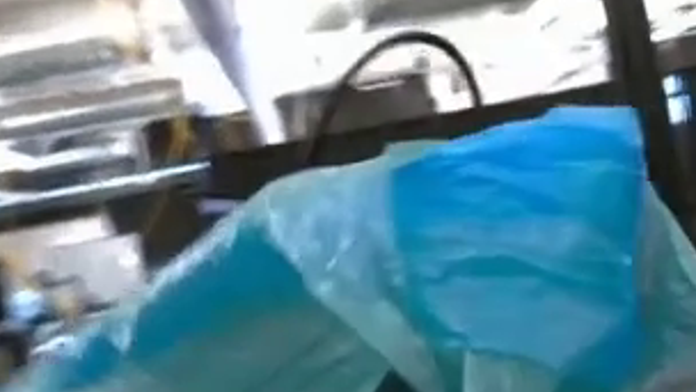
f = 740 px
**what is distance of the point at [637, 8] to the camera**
Roughly 25 inches

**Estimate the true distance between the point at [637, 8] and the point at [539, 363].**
Roughly 25 inches

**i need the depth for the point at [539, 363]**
Roughly 3 inches

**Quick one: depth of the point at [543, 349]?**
Roughly 3 inches

